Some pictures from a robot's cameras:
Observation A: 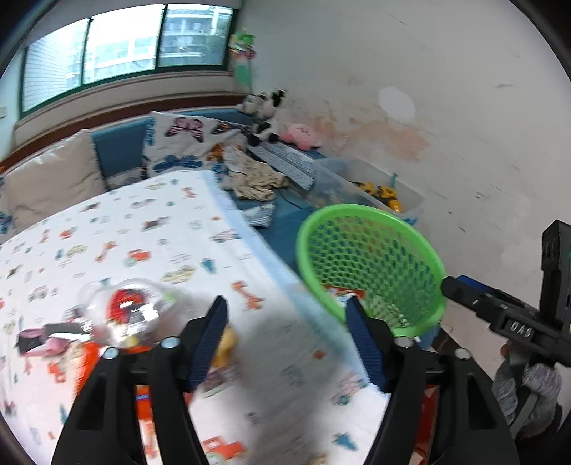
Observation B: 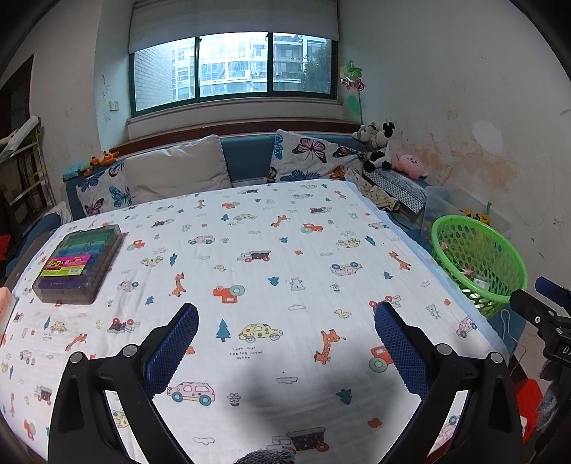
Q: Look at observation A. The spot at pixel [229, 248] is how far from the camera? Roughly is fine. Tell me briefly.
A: Roughly 0.34 metres from the viewpoint.
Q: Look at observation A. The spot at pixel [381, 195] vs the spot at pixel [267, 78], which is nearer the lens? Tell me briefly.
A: The spot at pixel [381, 195] is the nearer one.
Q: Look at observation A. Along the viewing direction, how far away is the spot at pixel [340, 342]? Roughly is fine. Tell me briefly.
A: About 0.24 metres from the camera.
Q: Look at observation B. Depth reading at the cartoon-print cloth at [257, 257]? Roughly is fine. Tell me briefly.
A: 0.37 metres or so.
